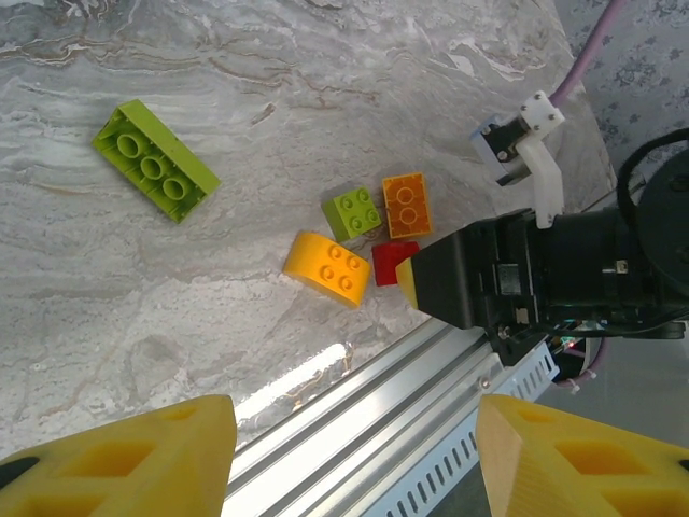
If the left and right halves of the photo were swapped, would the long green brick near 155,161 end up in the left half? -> no
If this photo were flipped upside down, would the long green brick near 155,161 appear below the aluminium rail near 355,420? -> yes
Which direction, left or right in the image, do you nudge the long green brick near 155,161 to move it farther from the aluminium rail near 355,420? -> left
